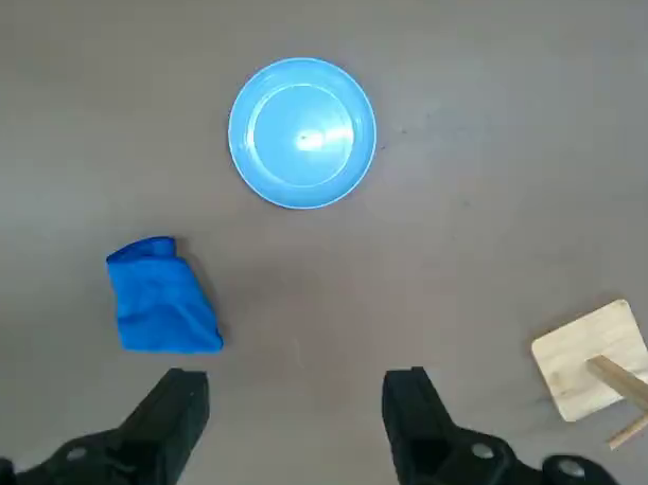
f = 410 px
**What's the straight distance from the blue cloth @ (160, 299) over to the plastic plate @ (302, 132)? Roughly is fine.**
31 cm.

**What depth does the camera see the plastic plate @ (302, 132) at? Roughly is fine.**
57 cm.

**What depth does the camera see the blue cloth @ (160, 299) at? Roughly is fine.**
58 cm.

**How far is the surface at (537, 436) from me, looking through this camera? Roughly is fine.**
66 cm.

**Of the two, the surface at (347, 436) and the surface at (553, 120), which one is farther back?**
The surface at (347, 436).

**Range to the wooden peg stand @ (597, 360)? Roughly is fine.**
62 cm.

